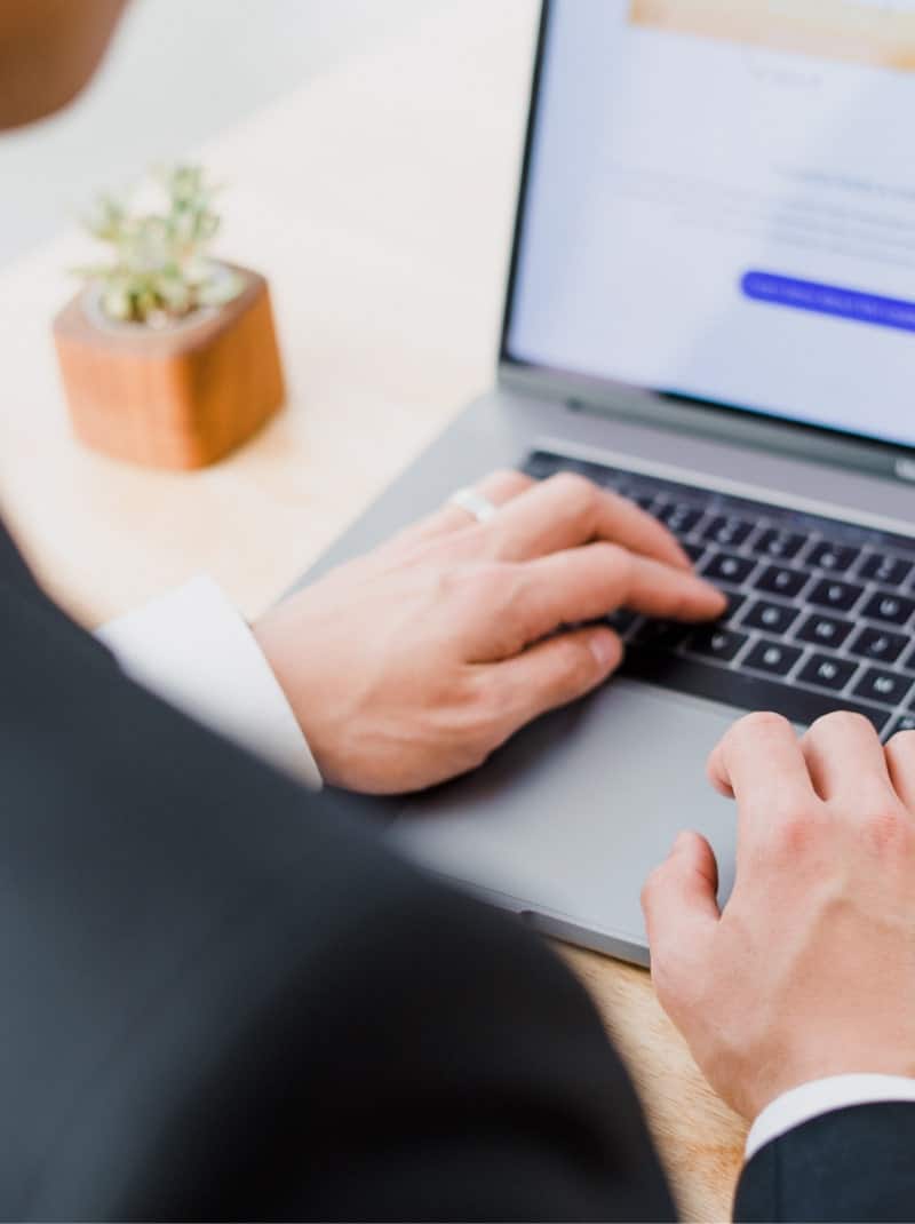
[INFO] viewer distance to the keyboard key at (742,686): 65.2 cm
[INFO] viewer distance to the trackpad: 61.3 cm
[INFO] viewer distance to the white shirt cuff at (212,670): 65.3 cm
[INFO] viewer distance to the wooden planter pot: 75.0 cm
